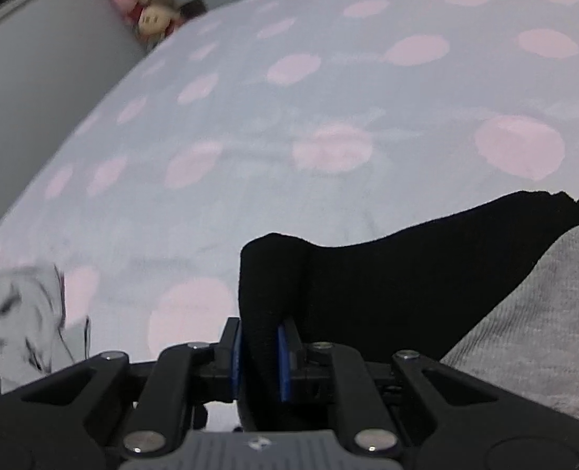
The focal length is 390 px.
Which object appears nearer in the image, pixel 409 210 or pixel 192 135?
pixel 409 210

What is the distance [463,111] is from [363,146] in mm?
92

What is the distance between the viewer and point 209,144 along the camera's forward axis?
40.8 centimetres

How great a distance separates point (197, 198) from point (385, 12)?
0.376 meters

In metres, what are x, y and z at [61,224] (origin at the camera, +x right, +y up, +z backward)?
(-0.286, 0.013, -0.437)

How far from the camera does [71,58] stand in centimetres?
143.0

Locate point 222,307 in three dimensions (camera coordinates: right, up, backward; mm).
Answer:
(-44, -49, -258)

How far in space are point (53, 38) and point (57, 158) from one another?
1.185m

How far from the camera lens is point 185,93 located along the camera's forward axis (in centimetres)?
54.0

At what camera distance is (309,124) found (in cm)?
36.0

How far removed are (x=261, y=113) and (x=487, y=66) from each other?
0.790ft

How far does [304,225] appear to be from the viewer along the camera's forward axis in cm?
28.0

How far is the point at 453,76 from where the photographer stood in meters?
0.329

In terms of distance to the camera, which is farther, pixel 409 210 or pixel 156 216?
pixel 156 216

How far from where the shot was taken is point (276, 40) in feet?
1.782

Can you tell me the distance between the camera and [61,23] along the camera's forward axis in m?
1.364

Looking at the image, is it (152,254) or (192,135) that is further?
(192,135)

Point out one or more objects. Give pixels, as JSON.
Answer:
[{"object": "grey-and-black sock", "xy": [547, 301]}]
